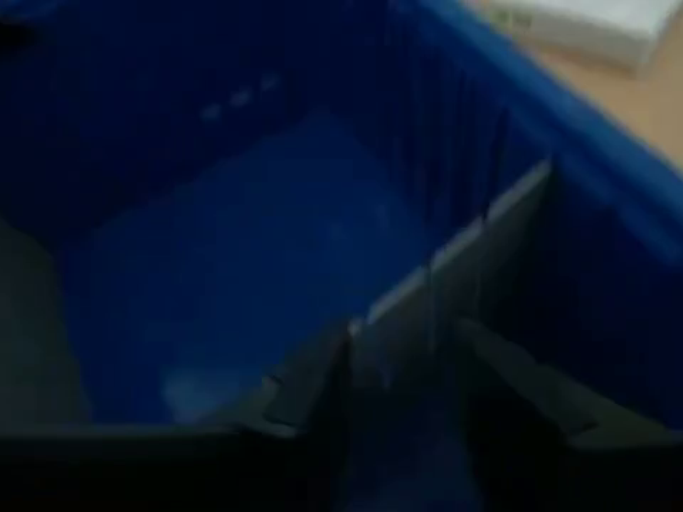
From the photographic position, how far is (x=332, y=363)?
0.08m

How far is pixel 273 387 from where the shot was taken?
0.07 m

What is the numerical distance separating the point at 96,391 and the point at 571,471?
240 millimetres

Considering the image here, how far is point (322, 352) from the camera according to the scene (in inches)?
3.33

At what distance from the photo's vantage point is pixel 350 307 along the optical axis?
23.2cm

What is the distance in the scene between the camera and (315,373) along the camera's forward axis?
0.08 metres

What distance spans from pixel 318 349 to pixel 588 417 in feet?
0.15

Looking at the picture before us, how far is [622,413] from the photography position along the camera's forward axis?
0.202 ft

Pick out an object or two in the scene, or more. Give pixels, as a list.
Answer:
- long grey divider (467, 256)

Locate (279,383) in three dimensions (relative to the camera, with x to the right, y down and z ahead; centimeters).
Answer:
(-1.0, 2.0, 7.2)

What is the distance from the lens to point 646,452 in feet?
0.14

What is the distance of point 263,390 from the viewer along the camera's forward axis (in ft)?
0.23

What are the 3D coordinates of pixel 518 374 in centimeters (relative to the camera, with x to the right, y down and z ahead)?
(2.9, 1.9, 7.4)
